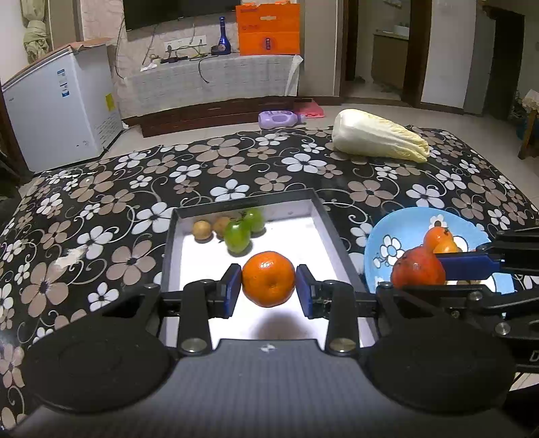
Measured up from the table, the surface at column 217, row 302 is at 12.7 cm.
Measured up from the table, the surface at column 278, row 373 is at 16.6 cm.
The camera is 22.5 cm above the table.
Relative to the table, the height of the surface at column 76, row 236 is 0.0 cm.
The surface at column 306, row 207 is 1.9 cm above the table.
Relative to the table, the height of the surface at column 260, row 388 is 16.8 cm.
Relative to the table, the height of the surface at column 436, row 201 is 0.0 cm.
